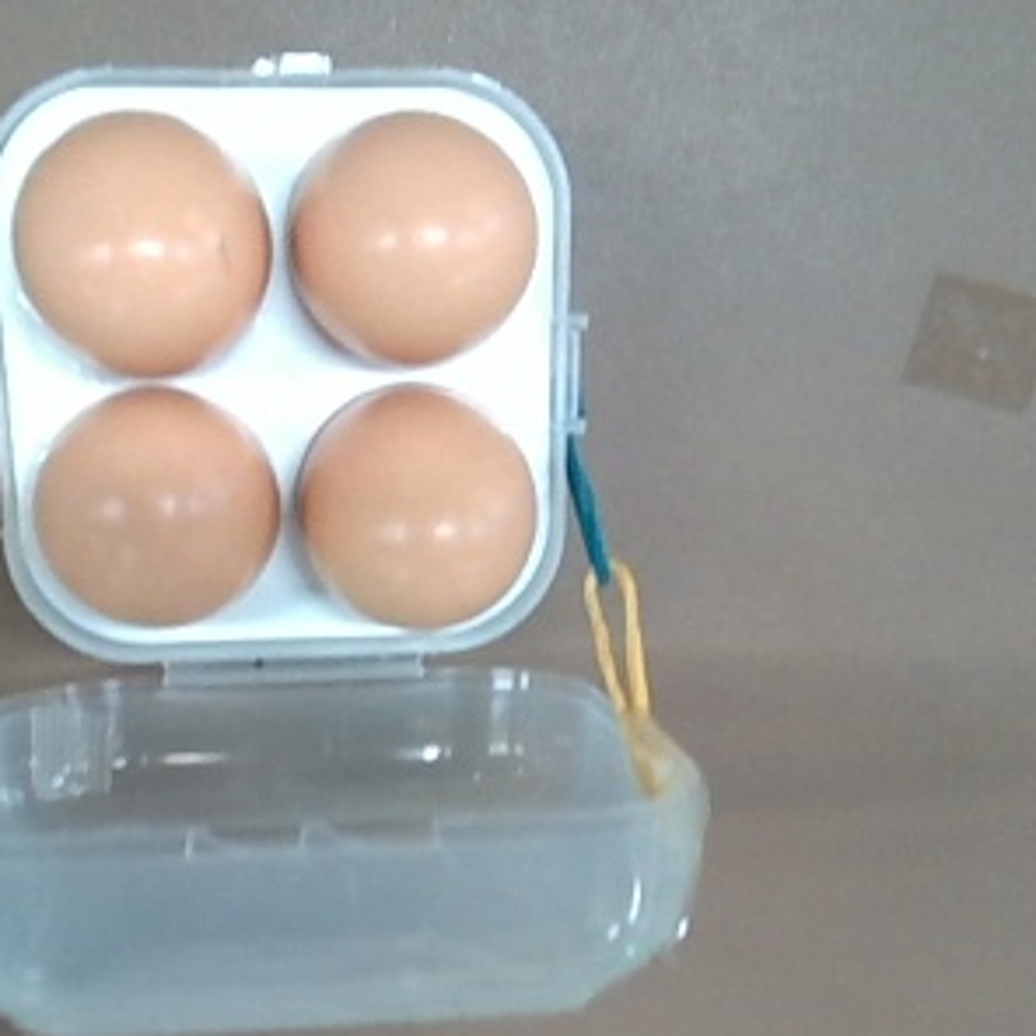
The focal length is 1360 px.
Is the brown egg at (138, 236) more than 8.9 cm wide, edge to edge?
No
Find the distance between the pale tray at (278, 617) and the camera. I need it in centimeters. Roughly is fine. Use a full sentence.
From the lens, the pale tray at (278, 617) is about 24 cm away.
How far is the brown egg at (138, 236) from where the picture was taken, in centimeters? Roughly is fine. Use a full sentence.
From where the picture was taken, the brown egg at (138, 236) is about 21 cm away.
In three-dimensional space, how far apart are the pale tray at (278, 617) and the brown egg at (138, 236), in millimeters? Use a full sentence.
The straight-line distance between the pale tray at (278, 617) and the brown egg at (138, 236) is 68 mm.
